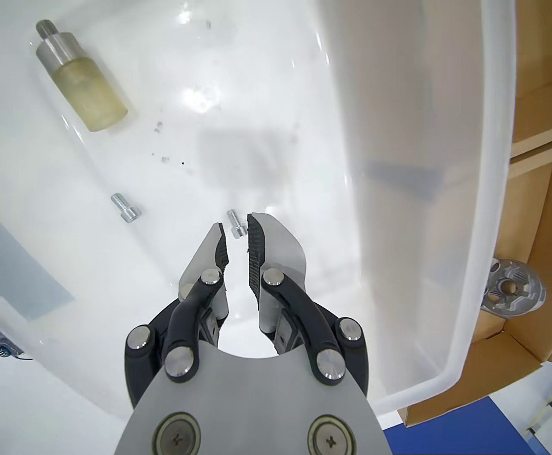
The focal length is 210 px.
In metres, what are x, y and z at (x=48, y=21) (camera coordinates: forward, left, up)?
(0.095, 0.114, 0.112)

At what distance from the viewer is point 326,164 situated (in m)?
0.155

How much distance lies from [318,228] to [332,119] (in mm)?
86

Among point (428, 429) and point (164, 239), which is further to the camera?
point (428, 429)

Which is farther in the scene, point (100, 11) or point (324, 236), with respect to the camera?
point (324, 236)

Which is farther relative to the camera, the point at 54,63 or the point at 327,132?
the point at 327,132

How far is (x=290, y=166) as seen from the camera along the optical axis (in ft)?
0.505

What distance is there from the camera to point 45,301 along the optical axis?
18.3cm

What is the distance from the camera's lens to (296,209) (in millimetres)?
170

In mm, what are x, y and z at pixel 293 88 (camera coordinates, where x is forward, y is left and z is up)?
(131, -21, 90)

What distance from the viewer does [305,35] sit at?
0.118 m

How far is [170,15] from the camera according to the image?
4.23 inches

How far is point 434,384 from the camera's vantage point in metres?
0.122

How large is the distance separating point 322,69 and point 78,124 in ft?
0.521

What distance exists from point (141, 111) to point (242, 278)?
149 millimetres

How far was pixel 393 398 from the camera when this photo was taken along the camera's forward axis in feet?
0.424

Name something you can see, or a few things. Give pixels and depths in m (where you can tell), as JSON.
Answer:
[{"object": "small silver bolt", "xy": [236, 225], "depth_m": 0.170}, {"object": "clear plastic tray", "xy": [487, 172]}]

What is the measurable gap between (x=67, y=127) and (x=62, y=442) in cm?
50.9
